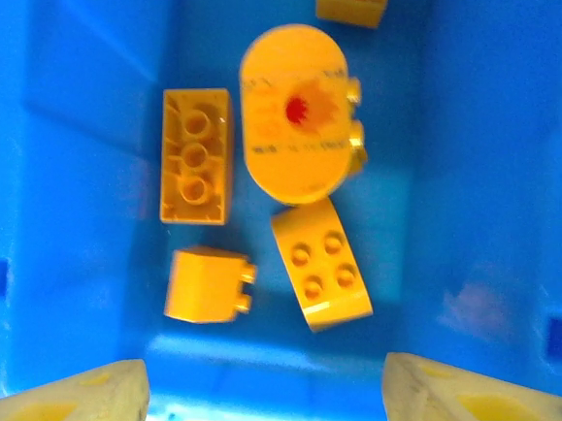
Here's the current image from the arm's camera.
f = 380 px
<question>My fingers vs the yellow-orange lego @ (198, 119): how far apart, left to right? Reply in plain English.</question>
<answer>1.2 in to the left or so.</answer>
<question>I'd like the distance from the camera to the yellow-orange lego @ (198, 119). Reply in plain English.</question>
<answer>About 7.2 in.</answer>
<question>Going by the picture from the wrist, should the gripper shift up or shift down to point at the yellow-orange lego @ (198, 119)? Reply in plain English.</question>
<answer>Up, toward the yellow-orange lego @ (198, 119).</answer>
